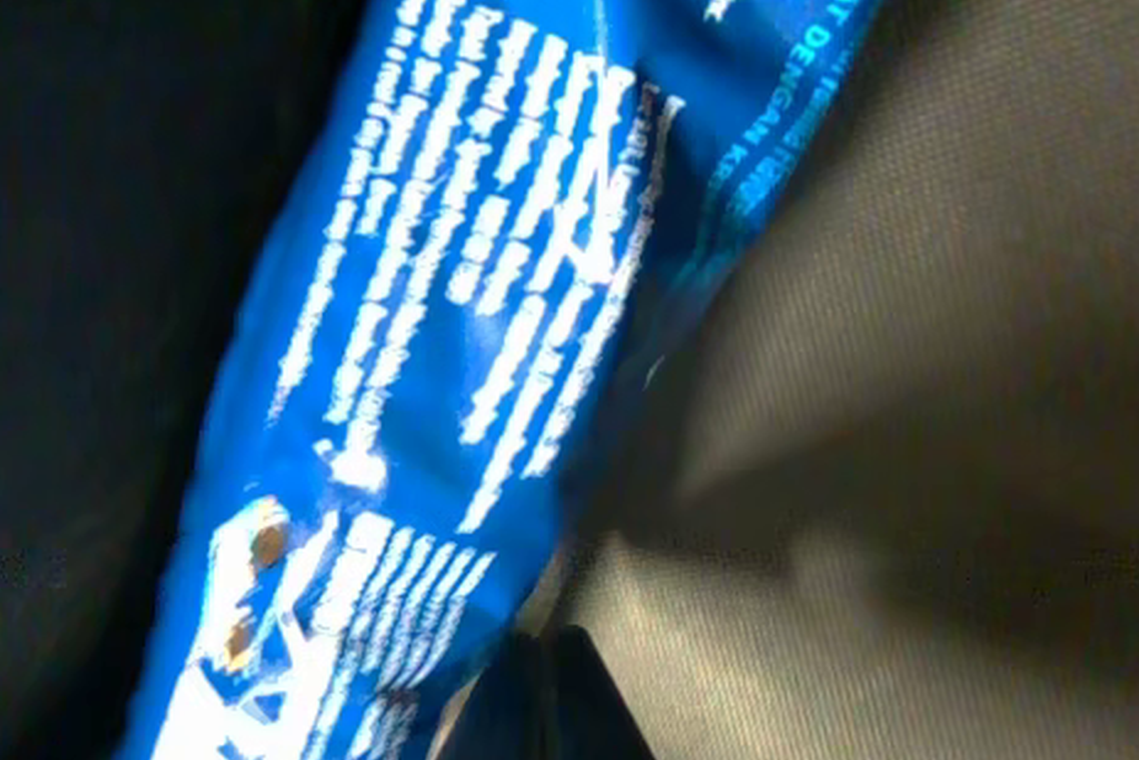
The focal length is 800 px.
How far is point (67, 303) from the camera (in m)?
0.069
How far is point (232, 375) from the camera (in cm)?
8.2
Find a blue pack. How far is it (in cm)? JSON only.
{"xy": [579, 106], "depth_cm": 6.8}
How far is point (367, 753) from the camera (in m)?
0.091
